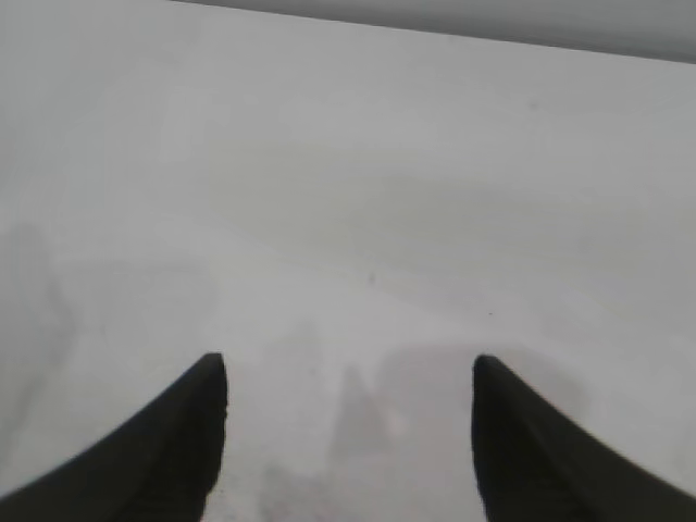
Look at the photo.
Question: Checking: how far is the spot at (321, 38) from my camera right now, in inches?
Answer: Roughly 12.7 inches.

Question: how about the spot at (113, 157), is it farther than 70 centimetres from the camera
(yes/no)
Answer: No.

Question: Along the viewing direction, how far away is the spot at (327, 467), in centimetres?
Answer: Looks like 23.8 centimetres.

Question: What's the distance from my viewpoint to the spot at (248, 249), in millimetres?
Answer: 283 millimetres or so.

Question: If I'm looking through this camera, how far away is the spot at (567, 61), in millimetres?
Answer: That's 285 millimetres.

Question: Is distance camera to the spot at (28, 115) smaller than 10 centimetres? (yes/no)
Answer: No.

